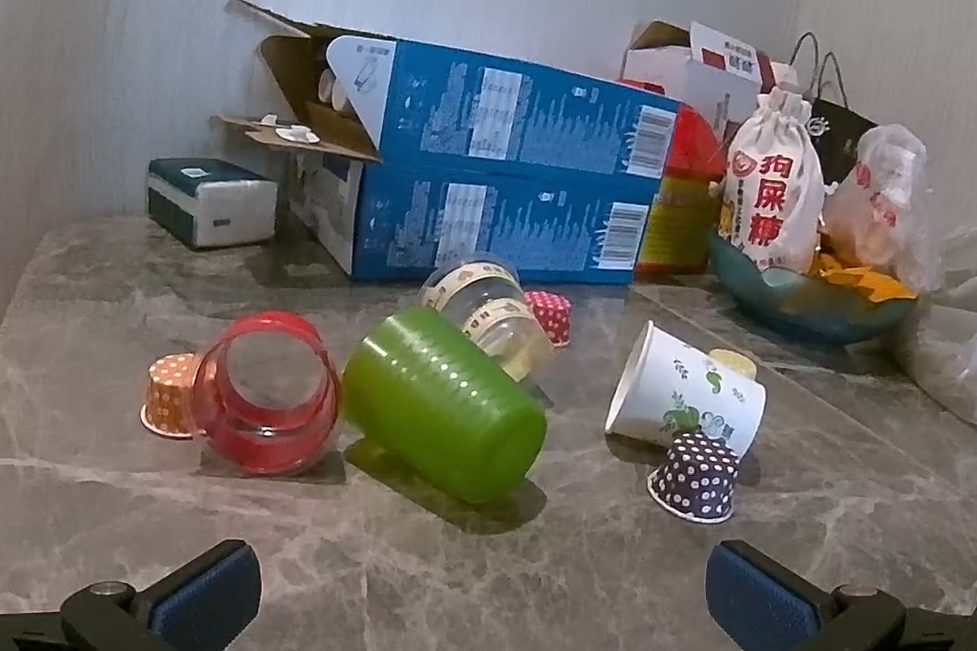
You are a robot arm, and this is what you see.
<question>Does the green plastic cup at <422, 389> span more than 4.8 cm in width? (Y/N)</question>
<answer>Y.</answer>
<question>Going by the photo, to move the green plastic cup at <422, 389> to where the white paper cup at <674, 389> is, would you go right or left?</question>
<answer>Right.</answer>
